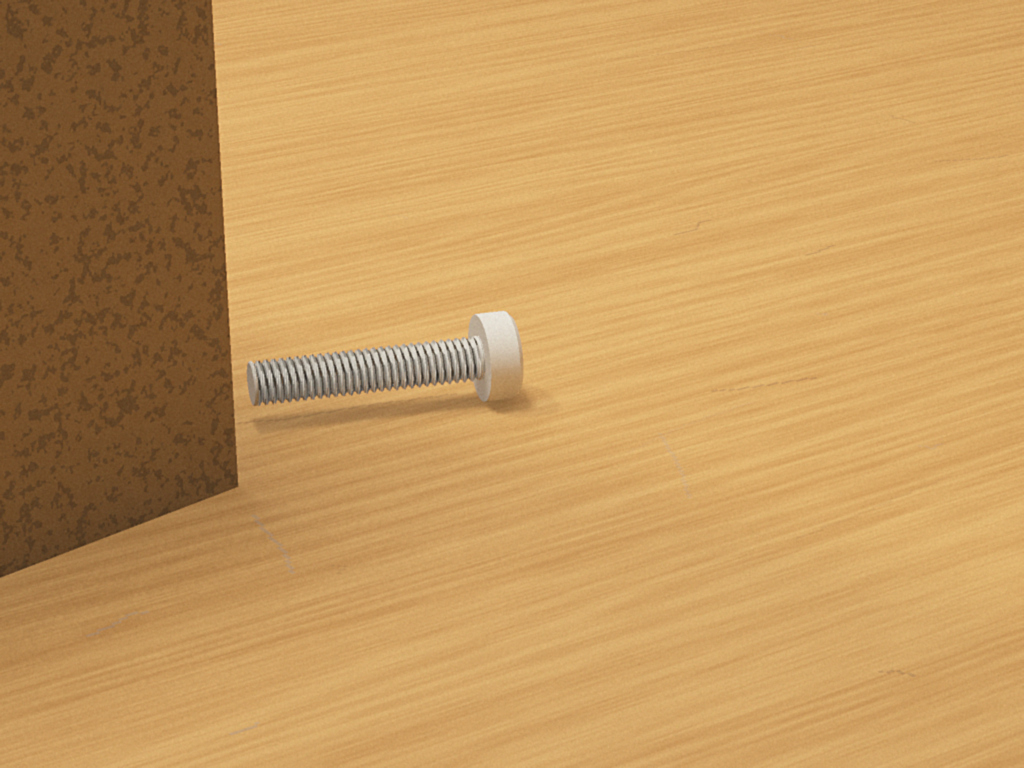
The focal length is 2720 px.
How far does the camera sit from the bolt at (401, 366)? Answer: It's roughly 464 mm from the lens.
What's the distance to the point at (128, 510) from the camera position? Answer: Approximately 423 mm.
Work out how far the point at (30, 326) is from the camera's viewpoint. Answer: Approximately 400 mm.
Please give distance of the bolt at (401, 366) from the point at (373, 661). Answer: roughly 93 mm
